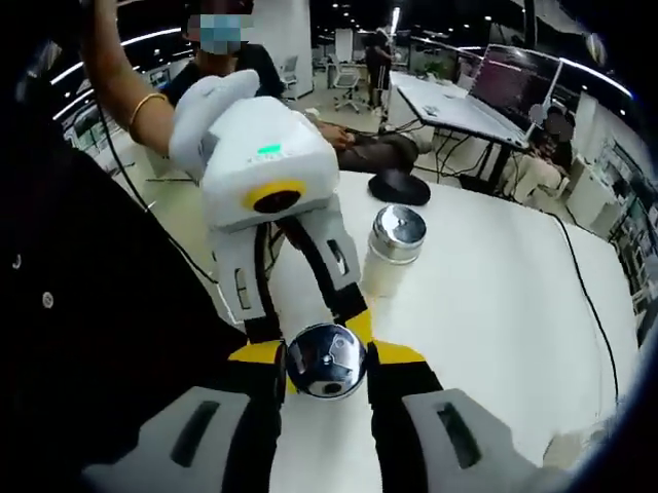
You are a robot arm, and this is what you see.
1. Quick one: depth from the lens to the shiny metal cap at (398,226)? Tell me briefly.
16.2 cm.
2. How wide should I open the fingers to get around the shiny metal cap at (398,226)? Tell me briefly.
Around 4.0 cm across.
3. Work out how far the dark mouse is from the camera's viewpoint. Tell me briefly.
It's roughly 31.1 cm from the lens.
